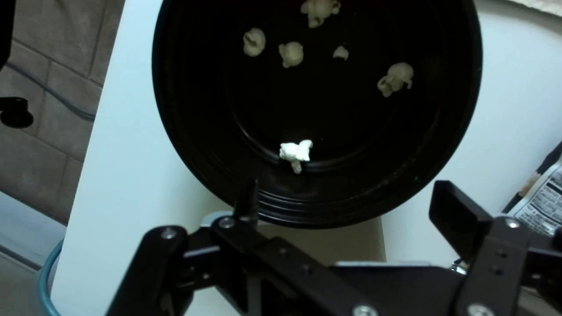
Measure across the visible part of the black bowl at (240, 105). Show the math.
Actual size: about 17.9 cm
Edges: (160, 114), (471, 114)
Apparent size = 471 - 160 = 311 px
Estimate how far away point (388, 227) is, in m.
0.262
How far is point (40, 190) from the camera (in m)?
1.340
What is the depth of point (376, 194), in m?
0.207
